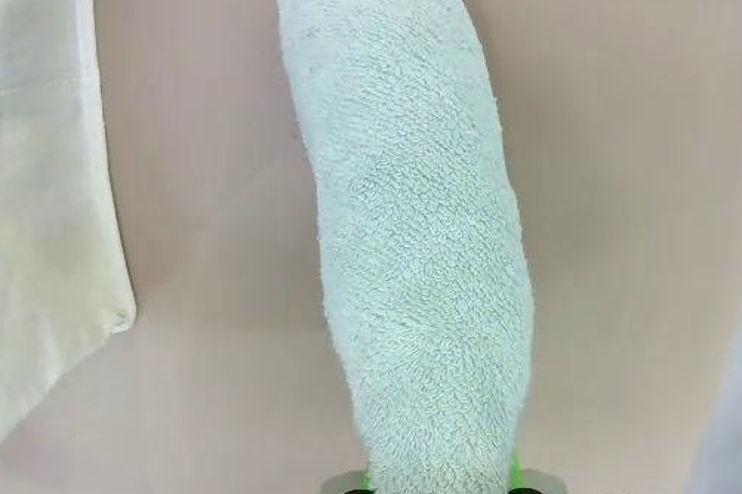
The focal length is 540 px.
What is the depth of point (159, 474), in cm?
33.5
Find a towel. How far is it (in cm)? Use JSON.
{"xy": [425, 283], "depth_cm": 11.9}
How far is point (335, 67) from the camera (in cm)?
14.3
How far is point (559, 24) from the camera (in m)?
0.201
